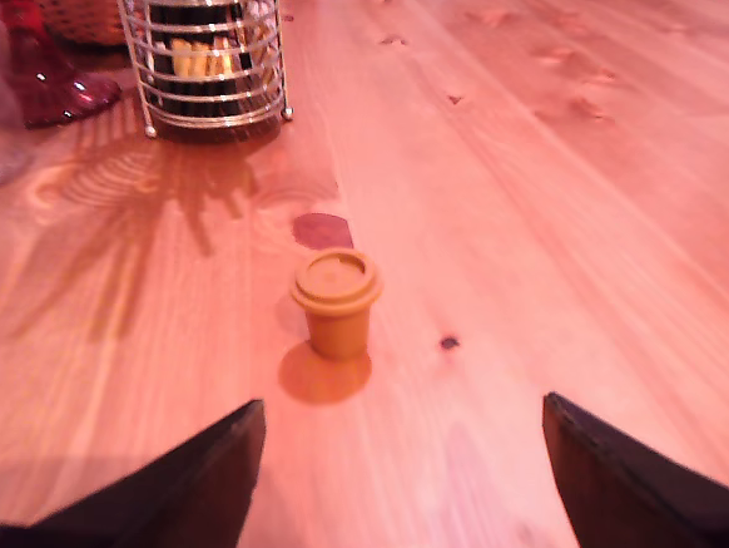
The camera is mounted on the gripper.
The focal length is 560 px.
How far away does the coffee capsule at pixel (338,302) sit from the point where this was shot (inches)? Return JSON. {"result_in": 7}
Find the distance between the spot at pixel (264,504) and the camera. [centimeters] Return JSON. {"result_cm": 15}
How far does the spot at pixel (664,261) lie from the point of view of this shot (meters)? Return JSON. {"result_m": 0.24}
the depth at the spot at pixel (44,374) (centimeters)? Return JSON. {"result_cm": 19}
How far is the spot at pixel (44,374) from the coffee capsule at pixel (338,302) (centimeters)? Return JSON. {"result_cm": 10}
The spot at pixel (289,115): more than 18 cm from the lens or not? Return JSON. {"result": true}
